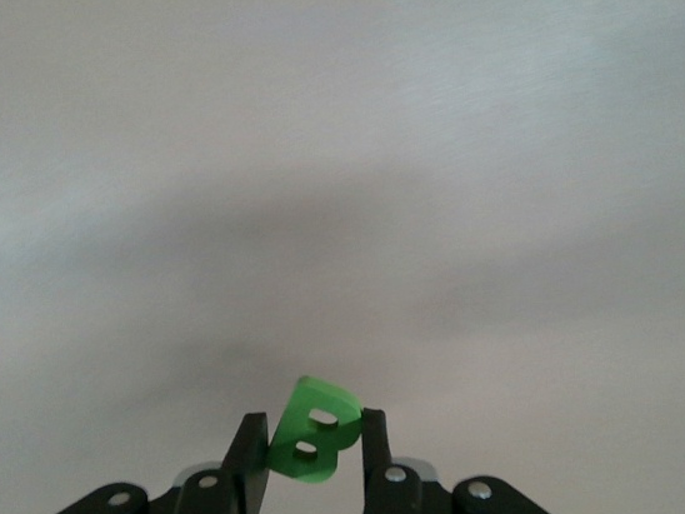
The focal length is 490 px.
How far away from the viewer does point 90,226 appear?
24.3 cm

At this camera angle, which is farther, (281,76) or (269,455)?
(281,76)

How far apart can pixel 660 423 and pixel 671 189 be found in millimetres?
124

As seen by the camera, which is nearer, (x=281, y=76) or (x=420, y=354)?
(x=281, y=76)

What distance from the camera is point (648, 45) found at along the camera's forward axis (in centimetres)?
21.6

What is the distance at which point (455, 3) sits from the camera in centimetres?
21.5

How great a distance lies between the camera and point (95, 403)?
10.38 inches

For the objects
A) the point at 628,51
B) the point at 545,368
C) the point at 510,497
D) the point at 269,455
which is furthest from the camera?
the point at 545,368

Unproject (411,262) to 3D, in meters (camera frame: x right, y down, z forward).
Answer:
(0.034, 0.002, 0.240)

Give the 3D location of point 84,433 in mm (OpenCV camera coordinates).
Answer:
(-144, 98, 268)

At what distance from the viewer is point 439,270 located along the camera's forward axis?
241 millimetres

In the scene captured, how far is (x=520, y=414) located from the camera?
0.838 ft

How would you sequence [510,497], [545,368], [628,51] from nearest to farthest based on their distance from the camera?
1. [510,497]
2. [628,51]
3. [545,368]

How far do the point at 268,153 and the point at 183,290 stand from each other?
83 mm

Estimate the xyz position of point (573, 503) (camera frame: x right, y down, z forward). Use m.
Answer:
(0.128, 0.137, 0.265)

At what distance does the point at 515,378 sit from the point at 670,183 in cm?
12.1

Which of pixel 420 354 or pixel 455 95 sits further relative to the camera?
pixel 420 354

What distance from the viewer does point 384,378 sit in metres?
0.254

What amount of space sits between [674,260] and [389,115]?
157 mm

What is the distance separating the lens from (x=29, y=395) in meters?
0.264

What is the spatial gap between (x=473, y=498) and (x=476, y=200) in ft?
0.510

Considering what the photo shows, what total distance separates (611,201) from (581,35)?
0.078 m

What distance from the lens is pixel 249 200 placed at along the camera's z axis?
0.237 m
